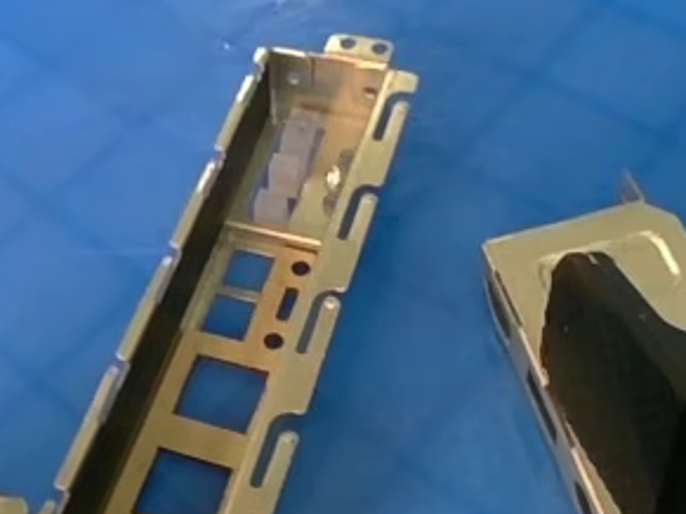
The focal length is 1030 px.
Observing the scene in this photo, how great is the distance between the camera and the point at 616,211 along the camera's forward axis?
0.669 ft

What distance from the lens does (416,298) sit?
0.21m

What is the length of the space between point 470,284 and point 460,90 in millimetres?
54

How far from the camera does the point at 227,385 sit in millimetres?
201

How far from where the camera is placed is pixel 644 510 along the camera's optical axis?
13.8cm

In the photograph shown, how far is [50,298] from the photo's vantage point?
215mm

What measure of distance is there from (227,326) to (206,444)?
0.087 ft

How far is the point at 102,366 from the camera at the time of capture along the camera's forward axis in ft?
0.67

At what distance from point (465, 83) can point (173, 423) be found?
0.358 feet

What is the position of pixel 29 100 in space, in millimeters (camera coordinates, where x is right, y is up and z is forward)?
(-79, 40, 249)

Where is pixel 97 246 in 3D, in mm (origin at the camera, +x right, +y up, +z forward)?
(-55, 2, 223)

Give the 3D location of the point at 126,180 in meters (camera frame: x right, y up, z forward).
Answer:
(-0.051, 0.018, 0.234)

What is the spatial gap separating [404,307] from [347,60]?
0.175ft

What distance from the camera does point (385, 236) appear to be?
224 millimetres

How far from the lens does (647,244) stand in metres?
0.20

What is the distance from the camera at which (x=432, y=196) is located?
0.23 meters

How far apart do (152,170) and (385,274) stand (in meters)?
0.06
